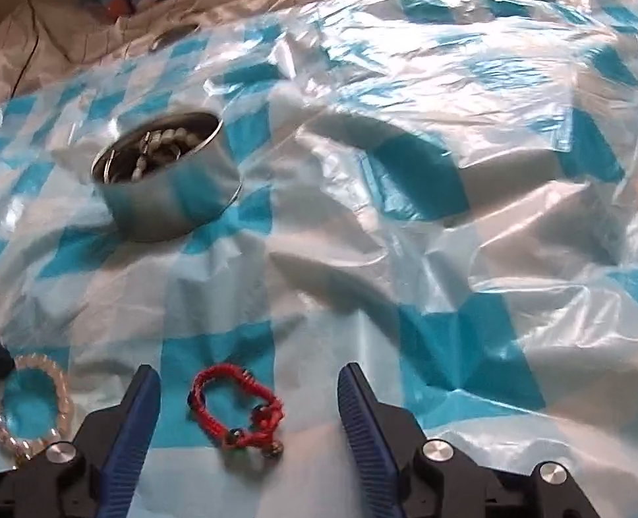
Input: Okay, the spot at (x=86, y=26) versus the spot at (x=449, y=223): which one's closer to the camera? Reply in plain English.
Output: Between the spot at (x=449, y=223) and the spot at (x=86, y=26), the nearer to the camera turns out to be the spot at (x=449, y=223).
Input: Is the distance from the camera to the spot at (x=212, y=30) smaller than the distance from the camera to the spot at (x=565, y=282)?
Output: no
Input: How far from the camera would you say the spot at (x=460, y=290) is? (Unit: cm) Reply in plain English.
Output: The picture puts the spot at (x=460, y=290) at a depth of 16.5 centimeters.
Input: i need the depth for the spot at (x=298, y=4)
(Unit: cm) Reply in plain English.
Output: The range from the camera to the spot at (x=298, y=4) is 59.1 centimeters.
